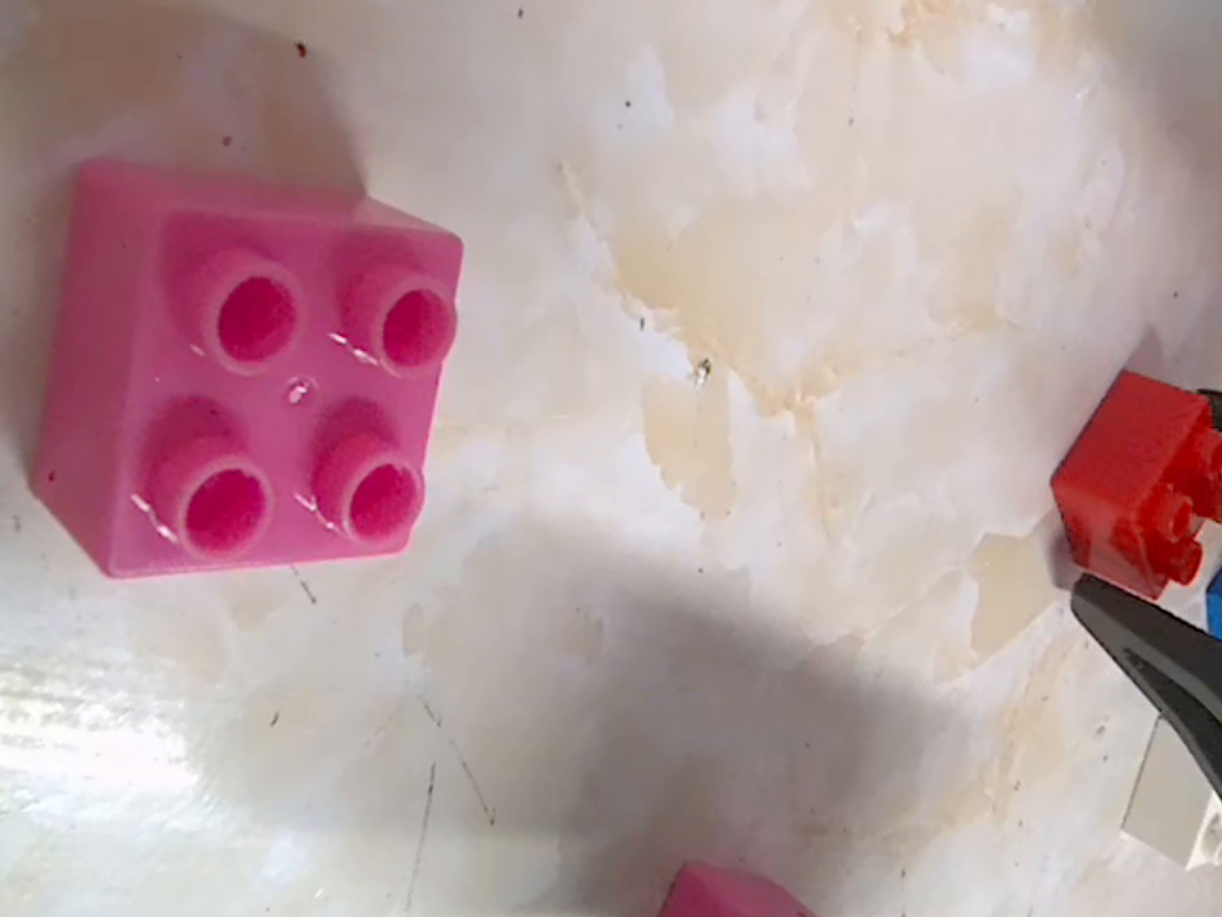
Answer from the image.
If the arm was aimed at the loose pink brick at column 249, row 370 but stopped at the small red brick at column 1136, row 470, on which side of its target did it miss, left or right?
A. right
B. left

A

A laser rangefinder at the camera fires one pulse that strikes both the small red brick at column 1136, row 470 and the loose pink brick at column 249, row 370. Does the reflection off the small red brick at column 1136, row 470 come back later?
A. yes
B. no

A

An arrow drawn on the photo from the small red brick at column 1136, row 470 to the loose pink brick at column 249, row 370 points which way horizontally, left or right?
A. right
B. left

B

